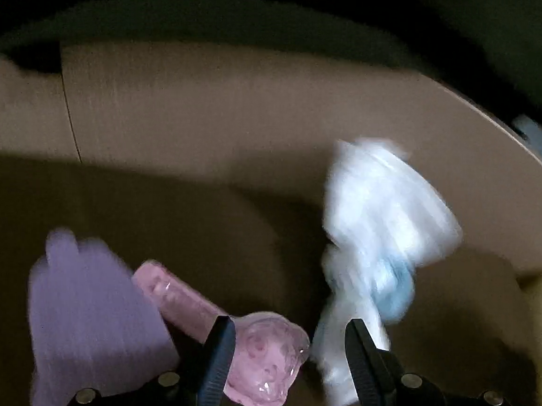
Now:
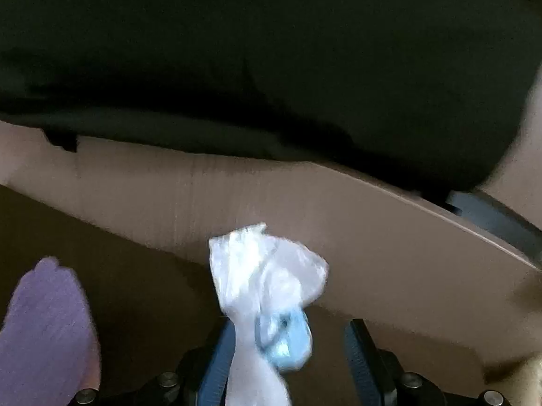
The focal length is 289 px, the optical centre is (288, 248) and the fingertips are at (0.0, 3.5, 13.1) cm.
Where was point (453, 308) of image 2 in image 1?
[504, 223]
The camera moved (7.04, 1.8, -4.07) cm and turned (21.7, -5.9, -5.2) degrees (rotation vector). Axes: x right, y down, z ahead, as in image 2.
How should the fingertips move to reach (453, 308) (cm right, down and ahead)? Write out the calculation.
In image 1: (504, 223)
Lens distortion: too large to triangulate
Depth ≈ 22.0 cm
Right of the camera ≈ 14.4 cm
Down from the camera ≈ 5.3 cm
From the fingertips = (right, down, depth) − fingertips = (14.4, 5.3, 22.0) − (0.0, 3.5, 13.1) = (14.4, 1.8, 8.9) cm
Between the fingers? no
